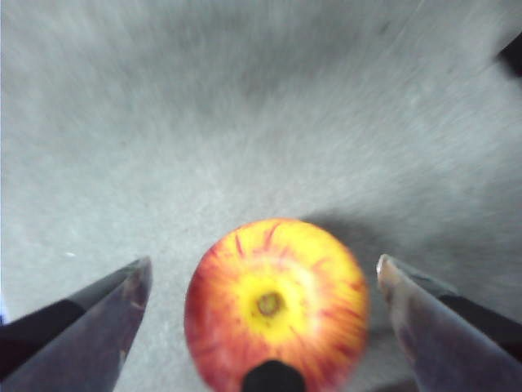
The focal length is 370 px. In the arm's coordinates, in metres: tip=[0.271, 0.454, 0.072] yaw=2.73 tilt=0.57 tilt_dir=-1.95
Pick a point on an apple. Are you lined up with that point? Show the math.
Apple: pixel (276, 301)
Spot straight below the gripper: (267, 266)
Gap right in the picture ≈ 0.003 m
Gap up in the picture ≈ -0.012 m
Picture right, in the arm's axes = (cos(yaw), sin(yaw)) = (cos(2.73), sin(2.73)) = (-0.916, 0.400)
Picture up, in the arm's axes = (-sin(yaw), cos(yaw)) = (-0.400, -0.916)
Move = gap right × picture right + gap up × picture up = 0.003 × (-0.916, 0.400) + (-0.012) × (-0.400, -0.916) = (0.002, 0.012) m
New position = tip + move = (0.271, 0.454) + (0.002, 0.012) = (0.273, 0.466) m
Distance to move = √(0.002² + 0.012²) = 0.012 m
Lined up (within 0.02 m)? 0.012 < 0.02, so yes
